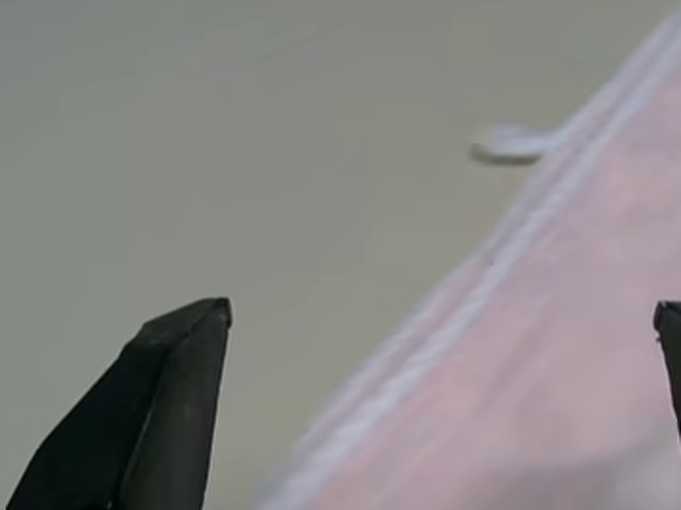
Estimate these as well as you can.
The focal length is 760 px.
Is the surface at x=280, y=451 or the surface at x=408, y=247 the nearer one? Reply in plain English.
Pretty sure it's the surface at x=280, y=451.
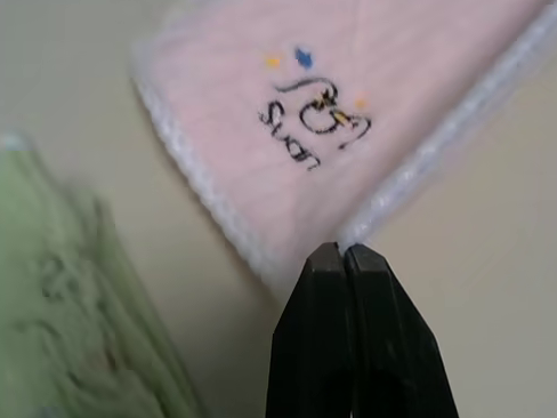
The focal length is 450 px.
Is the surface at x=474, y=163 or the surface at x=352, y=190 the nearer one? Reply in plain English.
Pretty sure it's the surface at x=352, y=190.
